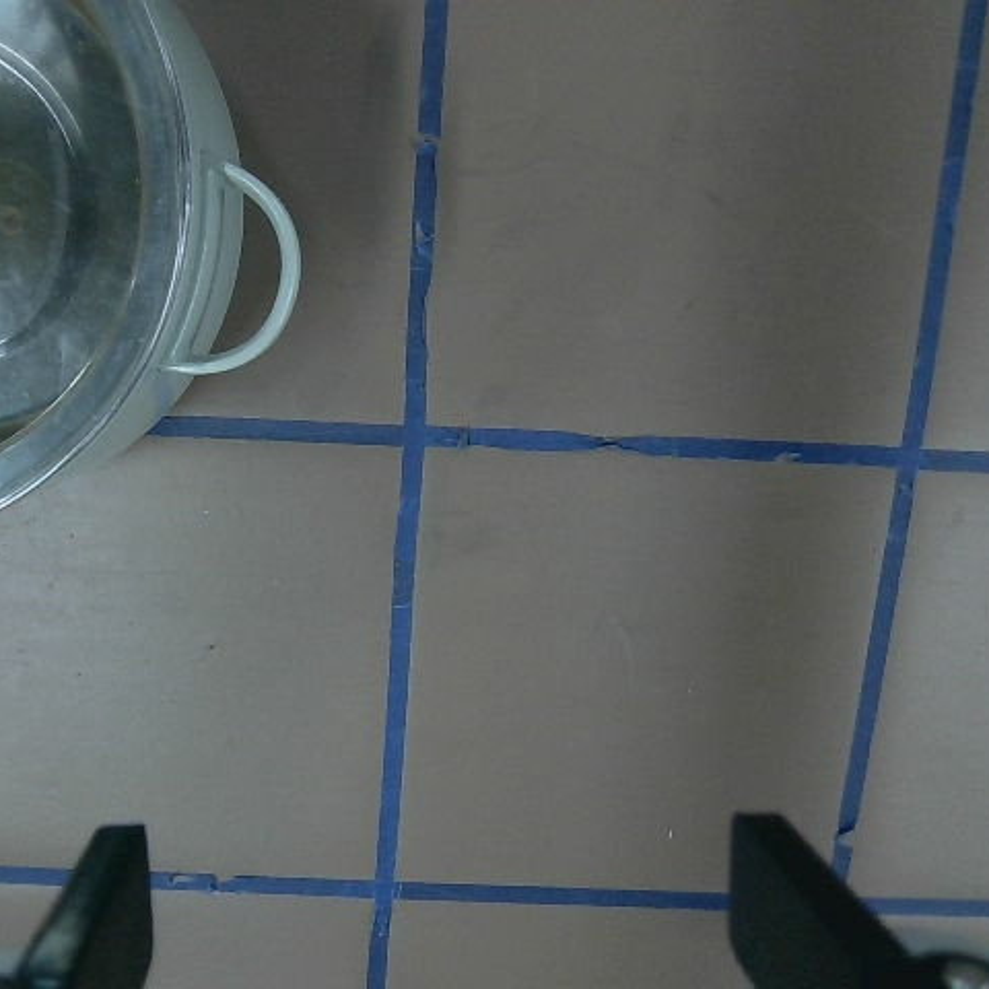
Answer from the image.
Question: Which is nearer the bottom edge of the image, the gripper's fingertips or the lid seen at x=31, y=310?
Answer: The gripper's fingertips.

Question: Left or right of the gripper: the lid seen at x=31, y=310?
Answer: Left.

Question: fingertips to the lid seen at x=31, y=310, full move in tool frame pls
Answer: Left by 152 mm; up by 113 mm; forward by 252 mm.

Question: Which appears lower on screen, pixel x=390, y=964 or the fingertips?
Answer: Pixel x=390, y=964.

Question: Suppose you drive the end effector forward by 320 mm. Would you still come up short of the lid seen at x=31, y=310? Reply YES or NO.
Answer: NO.

